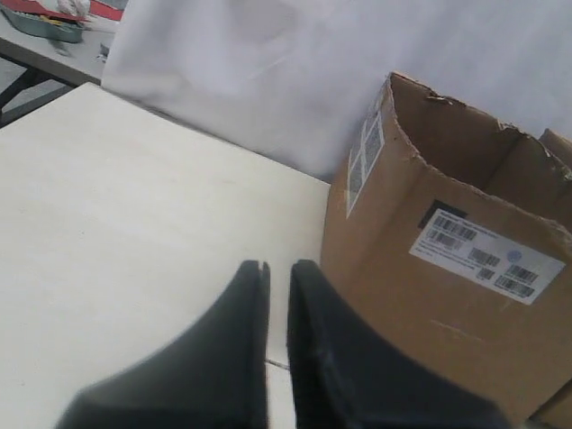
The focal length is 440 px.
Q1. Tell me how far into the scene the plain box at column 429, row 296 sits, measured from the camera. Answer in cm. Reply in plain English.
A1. The plain box at column 429, row 296 lies at roughly 37.0 centimeters from the camera.

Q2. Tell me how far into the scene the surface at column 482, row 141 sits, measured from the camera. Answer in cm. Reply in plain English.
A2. The surface at column 482, row 141 lies at roughly 62.6 centimeters from the camera.

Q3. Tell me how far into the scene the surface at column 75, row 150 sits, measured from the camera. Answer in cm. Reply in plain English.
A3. The surface at column 75, row 150 lies at roughly 51.6 centimeters from the camera.

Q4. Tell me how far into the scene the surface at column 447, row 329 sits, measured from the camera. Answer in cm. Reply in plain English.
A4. The surface at column 447, row 329 lies at roughly 38.3 centimeters from the camera.

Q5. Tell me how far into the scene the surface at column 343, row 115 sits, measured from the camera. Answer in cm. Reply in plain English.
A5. The surface at column 343, row 115 lies at roughly 66.9 centimeters from the camera.

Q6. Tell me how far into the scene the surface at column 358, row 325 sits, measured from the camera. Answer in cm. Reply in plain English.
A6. The surface at column 358, row 325 lies at roughly 8.3 centimeters from the camera.

